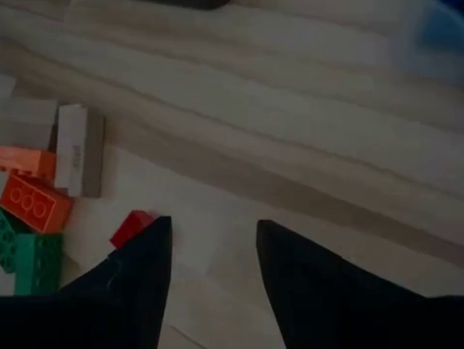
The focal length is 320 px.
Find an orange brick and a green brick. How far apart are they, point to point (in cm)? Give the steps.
Orange brick: at (38, 205), depth ≈ 28.1 cm
Green brick: at (40, 247), depth ≈ 26.9 cm
Difference in the image plane ≈ 3.5 cm
Depth difference = 28.1 - 26.9 = 1.2 cm
Distance = sqrt(difference in the image plane^2 + depth difference^2) = sqrt(3.5^2 + 1.2^2) = 3.7 cm
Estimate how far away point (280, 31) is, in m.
0.243
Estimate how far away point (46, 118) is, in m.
0.297
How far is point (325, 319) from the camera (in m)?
0.063
